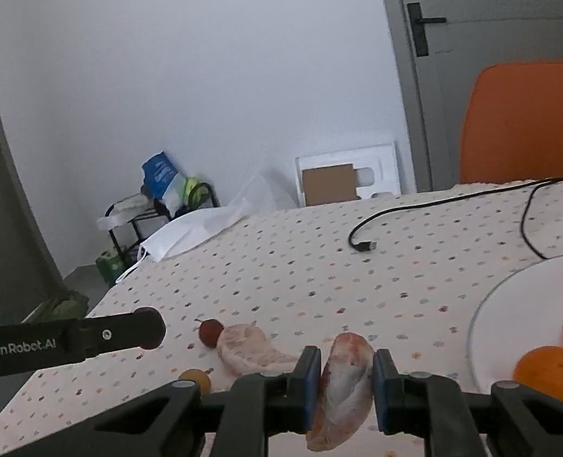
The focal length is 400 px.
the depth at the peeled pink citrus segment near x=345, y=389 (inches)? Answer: 4 in
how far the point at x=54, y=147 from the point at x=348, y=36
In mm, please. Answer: 1904 mm
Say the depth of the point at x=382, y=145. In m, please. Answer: 1.67 m
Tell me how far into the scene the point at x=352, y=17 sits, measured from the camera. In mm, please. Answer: 1502 mm
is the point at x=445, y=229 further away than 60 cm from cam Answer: no
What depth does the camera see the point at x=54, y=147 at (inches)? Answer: 90 in
